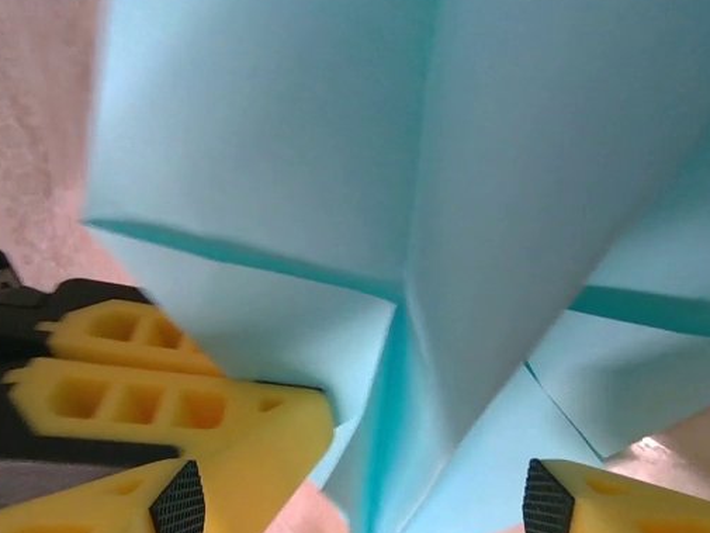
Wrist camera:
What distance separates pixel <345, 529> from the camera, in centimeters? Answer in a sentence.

From the viewpoint of this photo, pixel <345, 529> is 18.8 cm away.

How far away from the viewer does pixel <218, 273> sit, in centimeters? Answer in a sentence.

In camera coordinates, pixel <218, 273> has a depth of 9.8 cm.

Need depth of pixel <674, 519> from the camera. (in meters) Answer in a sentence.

Seen from the camera, pixel <674, 519> lies at a depth of 0.069 m.

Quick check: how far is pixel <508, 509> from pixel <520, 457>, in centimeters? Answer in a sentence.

A string stretched from pixel <508, 509> to pixel <520, 457> would measure 1.7 cm.

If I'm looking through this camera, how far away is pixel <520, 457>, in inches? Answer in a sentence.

The distance between the lens and pixel <520, 457> is 4.5 in.

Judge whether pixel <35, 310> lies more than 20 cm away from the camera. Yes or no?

no

